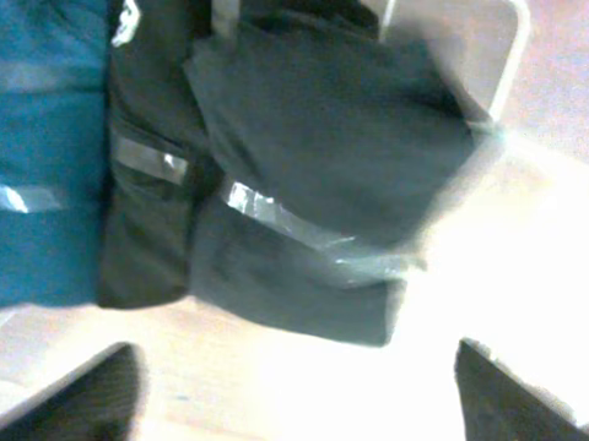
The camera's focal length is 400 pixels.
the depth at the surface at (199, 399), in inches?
About 12.8in
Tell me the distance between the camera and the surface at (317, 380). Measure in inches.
About 12.2in
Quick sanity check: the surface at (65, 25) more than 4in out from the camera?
Yes
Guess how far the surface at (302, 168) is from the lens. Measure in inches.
About 7.3in
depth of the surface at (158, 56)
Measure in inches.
About 7.2in
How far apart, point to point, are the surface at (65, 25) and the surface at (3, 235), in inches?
About 4.4in
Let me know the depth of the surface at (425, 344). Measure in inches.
About 11.5in
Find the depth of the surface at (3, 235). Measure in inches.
About 8.0in
